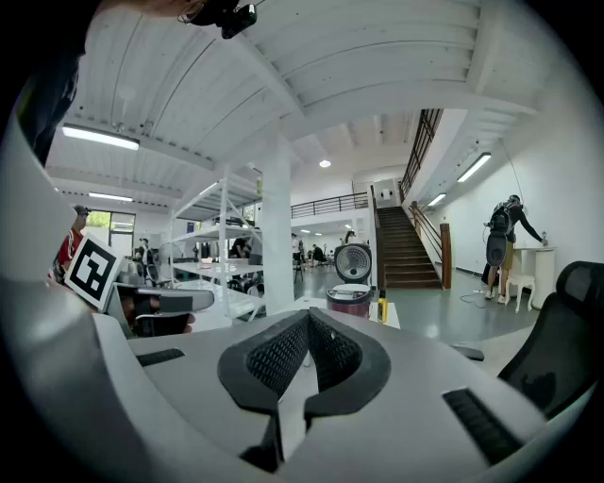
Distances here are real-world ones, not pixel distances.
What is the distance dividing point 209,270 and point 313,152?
628.6 centimetres

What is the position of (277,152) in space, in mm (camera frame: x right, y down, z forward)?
(-355, -1008, 1451)

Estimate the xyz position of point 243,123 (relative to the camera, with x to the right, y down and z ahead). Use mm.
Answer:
(-887, -1579, 1483)

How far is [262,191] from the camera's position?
1505mm

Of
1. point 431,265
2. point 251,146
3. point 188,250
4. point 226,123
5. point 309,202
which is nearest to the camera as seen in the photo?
point 226,123

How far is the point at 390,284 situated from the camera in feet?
8.978

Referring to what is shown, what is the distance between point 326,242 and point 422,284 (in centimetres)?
465.6

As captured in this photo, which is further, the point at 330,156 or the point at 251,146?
the point at 330,156

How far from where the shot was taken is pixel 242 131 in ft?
5.361

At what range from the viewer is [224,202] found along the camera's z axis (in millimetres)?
1118

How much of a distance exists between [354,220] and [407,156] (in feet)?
12.266

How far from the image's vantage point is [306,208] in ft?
24.290

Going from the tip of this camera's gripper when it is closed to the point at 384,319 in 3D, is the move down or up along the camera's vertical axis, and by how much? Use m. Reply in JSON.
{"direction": "down", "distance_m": 0.399}

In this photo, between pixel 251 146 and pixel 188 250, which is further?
pixel 188 250

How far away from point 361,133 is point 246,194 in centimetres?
565.1

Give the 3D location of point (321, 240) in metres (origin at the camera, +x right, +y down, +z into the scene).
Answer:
(0.602, -0.019, 6.884)

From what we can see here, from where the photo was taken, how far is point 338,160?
620.9 cm

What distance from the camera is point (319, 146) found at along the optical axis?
5357 millimetres

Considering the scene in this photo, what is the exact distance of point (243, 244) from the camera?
382.0cm

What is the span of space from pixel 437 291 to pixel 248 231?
336.5 centimetres

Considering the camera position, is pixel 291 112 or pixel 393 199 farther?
pixel 393 199

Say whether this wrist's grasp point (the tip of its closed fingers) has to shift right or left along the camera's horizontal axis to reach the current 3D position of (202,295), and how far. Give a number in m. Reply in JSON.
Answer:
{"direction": "left", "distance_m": 0.126}

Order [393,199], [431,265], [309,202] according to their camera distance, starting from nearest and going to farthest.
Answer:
[431,265] < [393,199] < [309,202]

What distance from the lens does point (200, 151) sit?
1.827m

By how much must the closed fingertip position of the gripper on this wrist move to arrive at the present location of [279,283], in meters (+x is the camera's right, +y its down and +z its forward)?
(-0.288, 0.383, 1.279)

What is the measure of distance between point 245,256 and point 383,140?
6.910 m

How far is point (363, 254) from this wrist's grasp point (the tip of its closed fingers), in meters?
0.901
